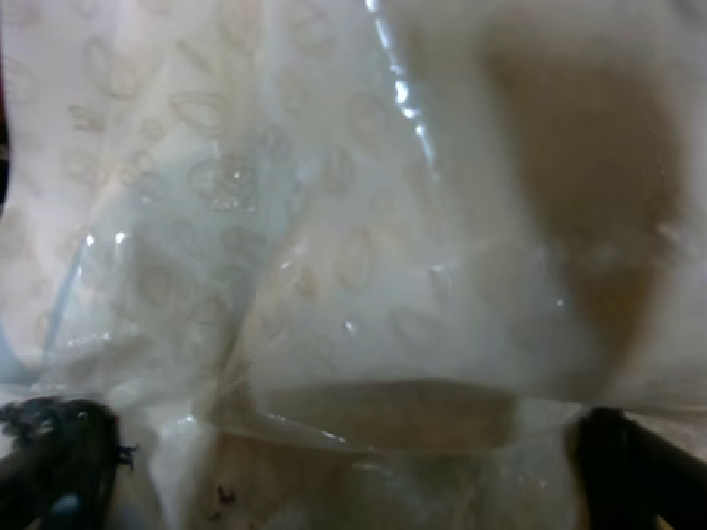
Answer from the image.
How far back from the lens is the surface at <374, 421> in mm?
93 millimetres
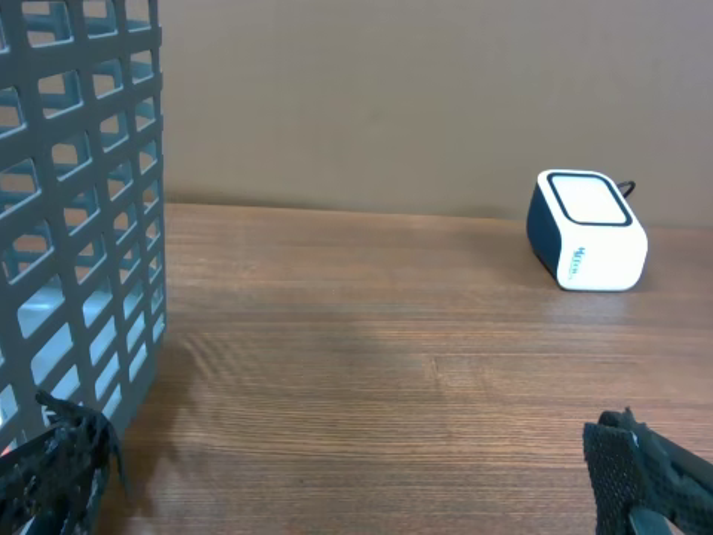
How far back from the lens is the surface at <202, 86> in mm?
556 millimetres
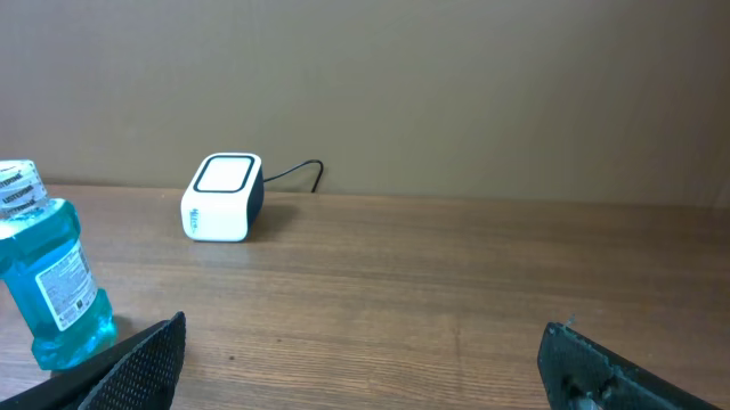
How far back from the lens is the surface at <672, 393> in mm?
60 millimetres
